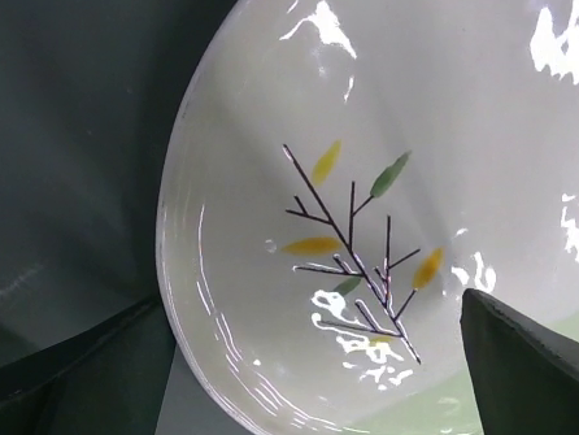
Could you check if point (x=222, y=205) is closer to the camera than 5 centimetres? -> No.
Could you check if point (x=297, y=253) is closer to the camera than 10 centimetres? -> No.
Could you check if point (x=332, y=149) is closer to the camera than 5 centimetres? -> No.
Could you check if point (x=545, y=146) is closer to the camera than 30 centimetres? -> Yes.
Could you check if point (x=535, y=216) is closer to the camera than 8 centimetres? -> No.
Could you check if point (x=526, y=13) is closer to the camera than 21 centimetres? -> Yes.
